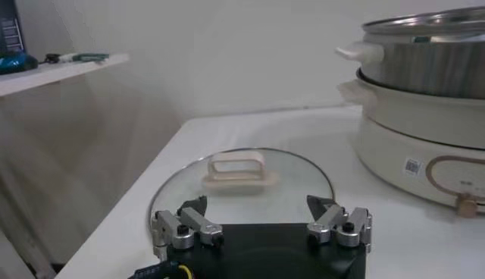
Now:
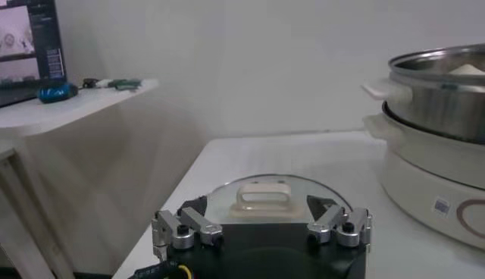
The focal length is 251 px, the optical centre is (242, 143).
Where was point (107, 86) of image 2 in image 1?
[72, 59]
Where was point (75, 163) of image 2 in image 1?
[46, 149]
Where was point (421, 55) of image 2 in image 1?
[395, 22]
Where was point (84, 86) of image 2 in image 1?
[46, 61]
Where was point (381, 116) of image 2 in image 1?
[355, 81]
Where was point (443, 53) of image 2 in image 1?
[416, 20]
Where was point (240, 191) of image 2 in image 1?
[211, 160]
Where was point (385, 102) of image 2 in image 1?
[359, 69]
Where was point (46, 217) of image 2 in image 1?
[18, 207]
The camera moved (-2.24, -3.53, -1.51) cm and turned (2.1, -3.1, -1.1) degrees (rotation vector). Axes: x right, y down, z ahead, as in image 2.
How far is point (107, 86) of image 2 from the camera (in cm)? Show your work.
Match in image 1: (72, 59)
Lens distortion: small
With the camera's turn undone = (72, 59) rotated by (-2.1, 3.1, 1.1) degrees = (94, 69)
Disparity in y = 69 − 86 = -17 px
Pixels from centre = 69 − 143 = -74 px
Depth = (focal length × move down − pixels from centre × move ahead) / disparity = (251 × (-3.53) − (-74) × (-1.51)) / (-17) = (-886.03 − 111.74) / (-17) = -997.77 / (-17) = 58.7 cm
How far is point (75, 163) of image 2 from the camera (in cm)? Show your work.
Match in image 1: (46, 149)
Lens distortion: small
With the camera's turn undone = (46, 149) rotated by (-2.1, 3.1, 1.1) degrees = (67, 154)
Disparity in y = 154 − 163 = -9 px, too small to triangulate
Estimated depth ≈ 94.4 cm
